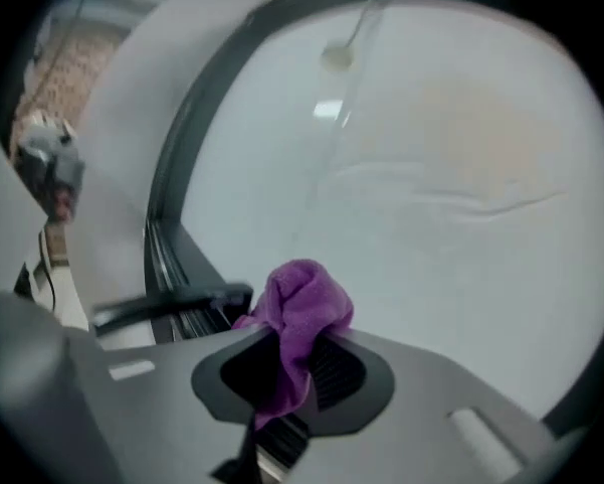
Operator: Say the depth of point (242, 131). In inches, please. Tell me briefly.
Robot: I'd estimate 10 inches.
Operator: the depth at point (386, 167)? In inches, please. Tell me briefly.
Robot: I'd estimate 6 inches.
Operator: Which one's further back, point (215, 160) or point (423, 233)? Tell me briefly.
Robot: Farther: point (215, 160)
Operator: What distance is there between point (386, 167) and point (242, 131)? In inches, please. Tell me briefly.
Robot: It comes to 11 inches.
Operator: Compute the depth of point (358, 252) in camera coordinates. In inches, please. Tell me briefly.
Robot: The depth is 6 inches.
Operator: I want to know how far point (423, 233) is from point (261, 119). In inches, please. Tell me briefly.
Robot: Straight line: 12 inches.
